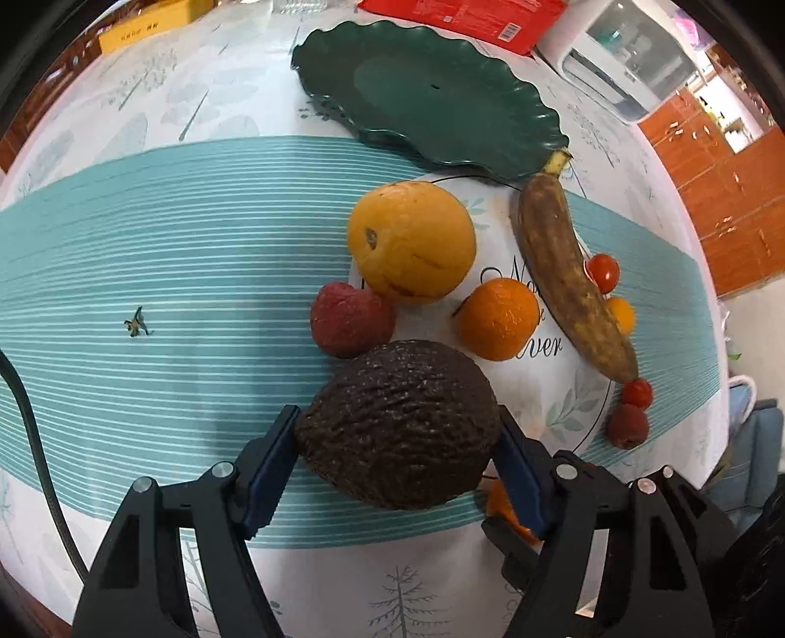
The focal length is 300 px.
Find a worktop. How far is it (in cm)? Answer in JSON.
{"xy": [146, 255], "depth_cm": 11.7}
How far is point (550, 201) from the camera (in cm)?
14.7
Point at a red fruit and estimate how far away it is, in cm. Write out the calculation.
Position in the image: (351, 319)
Endpoints: (310, 311), (392, 335)
Size in pixels = √((392 - 310)² + (335 - 311)²) = 85 px
Physical size ≈ 3.3 cm
Depth = focal length · physical size / size in pixels = 300 · 3.3 / 85 = 11.6 cm
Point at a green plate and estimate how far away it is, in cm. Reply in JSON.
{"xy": [431, 93], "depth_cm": 18.8}
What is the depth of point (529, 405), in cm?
15.4
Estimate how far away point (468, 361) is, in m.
0.100
